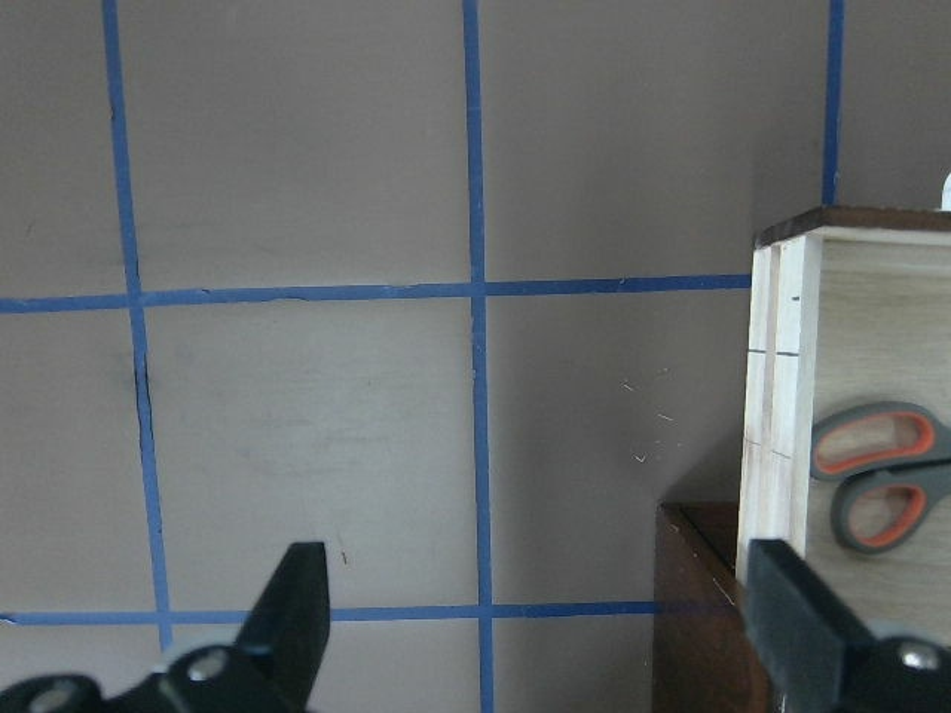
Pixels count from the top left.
What depth would a depth sensor at the camera report for the scissors at (877, 476)? Give it in centimeters.
=> 37.5 centimeters
The scissors at (877, 476) sideways from the fingers: how far? Give it in centimeters.
=> right by 20.5 centimeters
